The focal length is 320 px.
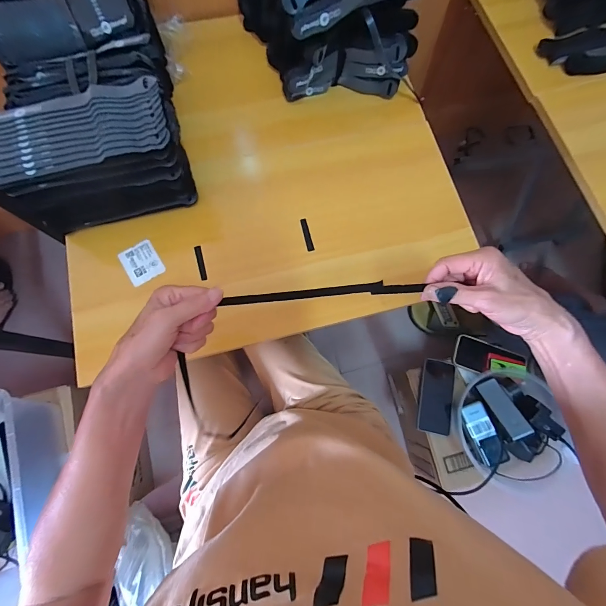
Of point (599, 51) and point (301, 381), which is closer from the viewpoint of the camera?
point (301, 381)

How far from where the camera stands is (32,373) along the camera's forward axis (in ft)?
3.267

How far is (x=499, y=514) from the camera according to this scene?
2.149 ft

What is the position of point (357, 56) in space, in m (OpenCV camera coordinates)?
(0.085, -0.387, 0.494)

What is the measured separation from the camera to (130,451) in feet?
0.950

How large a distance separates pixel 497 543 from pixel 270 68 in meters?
0.686

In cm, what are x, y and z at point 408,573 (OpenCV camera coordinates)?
(6.4, 16.6, 19.3)

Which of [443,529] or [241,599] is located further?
[443,529]

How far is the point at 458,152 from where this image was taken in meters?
1.189

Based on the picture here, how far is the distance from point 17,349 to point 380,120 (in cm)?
118.6

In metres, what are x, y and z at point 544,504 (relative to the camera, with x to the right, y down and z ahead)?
(0.468, 0.390, 0.611)

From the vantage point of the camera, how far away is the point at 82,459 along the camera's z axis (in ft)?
0.859

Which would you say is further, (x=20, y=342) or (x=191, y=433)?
(x=20, y=342)

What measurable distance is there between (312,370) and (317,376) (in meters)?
0.013

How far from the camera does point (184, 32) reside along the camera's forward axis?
56.4 centimetres

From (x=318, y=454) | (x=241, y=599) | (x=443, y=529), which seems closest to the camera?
(x=241, y=599)

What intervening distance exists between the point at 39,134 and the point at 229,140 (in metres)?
0.262

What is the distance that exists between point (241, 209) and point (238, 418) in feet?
1.164

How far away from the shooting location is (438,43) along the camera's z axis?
0.780 metres

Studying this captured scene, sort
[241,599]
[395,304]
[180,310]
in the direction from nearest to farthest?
[241,599], [180,310], [395,304]

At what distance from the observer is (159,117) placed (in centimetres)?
35.8

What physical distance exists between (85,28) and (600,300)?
125.8 centimetres

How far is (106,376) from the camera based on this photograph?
0.853 ft
